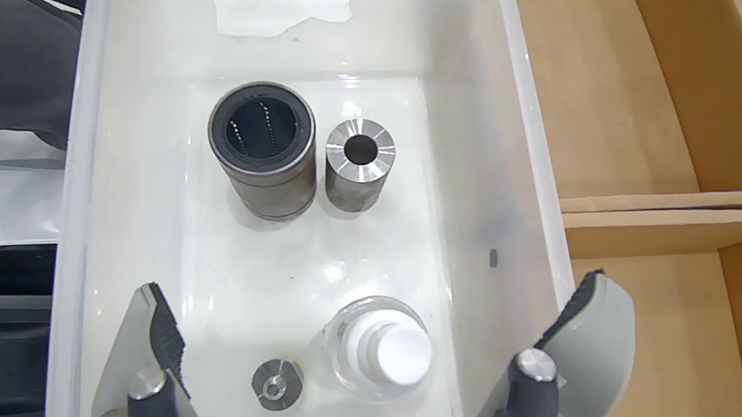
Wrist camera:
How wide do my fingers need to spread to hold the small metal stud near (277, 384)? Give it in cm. 2.3 cm, roughly.
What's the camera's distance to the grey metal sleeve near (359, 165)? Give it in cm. It's roughly 19.1 cm from the lens.
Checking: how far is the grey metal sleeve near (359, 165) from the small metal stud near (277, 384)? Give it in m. Approximately 0.119 m.
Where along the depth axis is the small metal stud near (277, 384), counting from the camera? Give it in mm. It's 167 mm away.
